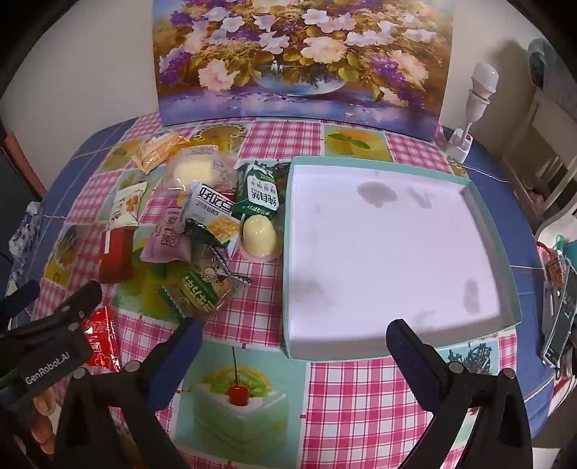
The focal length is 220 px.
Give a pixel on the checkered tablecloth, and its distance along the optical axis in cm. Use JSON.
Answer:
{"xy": [353, 397], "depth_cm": 16.0}

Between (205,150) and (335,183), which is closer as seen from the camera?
(205,150)

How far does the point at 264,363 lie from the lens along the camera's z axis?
0.586 feet

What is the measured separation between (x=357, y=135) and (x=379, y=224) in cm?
19.6

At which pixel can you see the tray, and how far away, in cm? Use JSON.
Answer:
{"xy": [392, 252], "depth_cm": 22.7}

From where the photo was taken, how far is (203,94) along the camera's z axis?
33.1 cm

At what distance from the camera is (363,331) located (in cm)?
18.9

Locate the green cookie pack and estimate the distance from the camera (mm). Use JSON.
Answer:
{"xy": [202, 288], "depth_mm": 190}

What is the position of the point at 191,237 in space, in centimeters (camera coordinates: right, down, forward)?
(-10.5, -1.7, 21.3)

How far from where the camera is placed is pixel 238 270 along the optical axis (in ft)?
0.727

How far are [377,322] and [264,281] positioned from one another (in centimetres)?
11.7

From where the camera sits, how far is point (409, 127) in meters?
0.335

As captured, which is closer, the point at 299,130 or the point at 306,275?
the point at 306,275

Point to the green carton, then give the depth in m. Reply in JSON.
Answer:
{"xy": [258, 194], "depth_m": 0.224}

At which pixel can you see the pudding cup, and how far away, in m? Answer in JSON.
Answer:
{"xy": [260, 235], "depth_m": 0.204}

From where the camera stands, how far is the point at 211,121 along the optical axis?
372 mm

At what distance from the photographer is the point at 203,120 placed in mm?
378

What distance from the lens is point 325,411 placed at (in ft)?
0.506

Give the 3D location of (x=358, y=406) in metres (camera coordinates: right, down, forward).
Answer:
(0.059, 0.134, 0.155)

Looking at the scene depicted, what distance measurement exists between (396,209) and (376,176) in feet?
0.183

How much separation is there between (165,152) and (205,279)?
0.256m

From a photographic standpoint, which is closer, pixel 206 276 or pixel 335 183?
pixel 206 276
